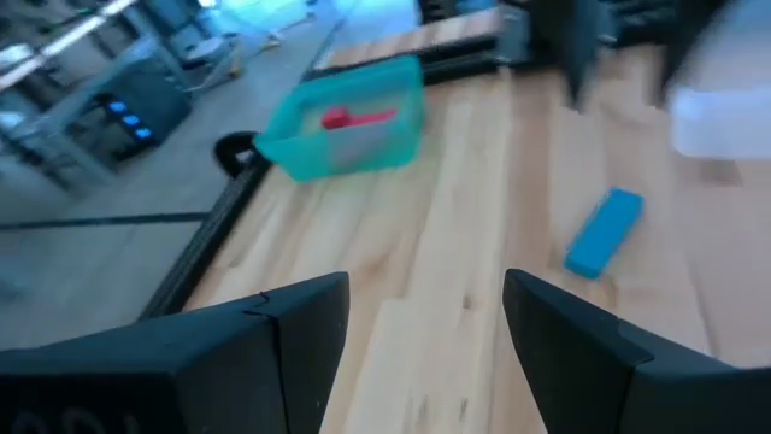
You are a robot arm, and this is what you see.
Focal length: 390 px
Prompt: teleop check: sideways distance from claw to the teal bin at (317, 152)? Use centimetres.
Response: 9.4 to the left

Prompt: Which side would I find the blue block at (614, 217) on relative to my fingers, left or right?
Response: right

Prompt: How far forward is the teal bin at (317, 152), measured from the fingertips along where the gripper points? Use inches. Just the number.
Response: 13.9

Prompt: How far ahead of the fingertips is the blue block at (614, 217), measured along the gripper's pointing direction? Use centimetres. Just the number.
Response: 17.3

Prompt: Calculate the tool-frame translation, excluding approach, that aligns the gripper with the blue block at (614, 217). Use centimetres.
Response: 15.5 to the right, 3.9 down

